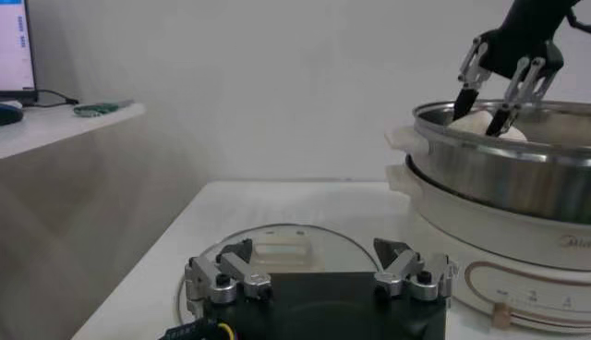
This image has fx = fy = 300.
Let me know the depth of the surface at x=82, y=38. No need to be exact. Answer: 69 cm
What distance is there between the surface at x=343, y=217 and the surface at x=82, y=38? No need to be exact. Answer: 71 cm
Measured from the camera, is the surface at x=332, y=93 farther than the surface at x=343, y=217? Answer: yes
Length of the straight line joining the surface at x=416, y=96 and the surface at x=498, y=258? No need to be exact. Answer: 44 cm
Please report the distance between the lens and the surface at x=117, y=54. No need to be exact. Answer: 70 cm
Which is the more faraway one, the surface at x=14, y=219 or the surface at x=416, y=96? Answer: the surface at x=14, y=219
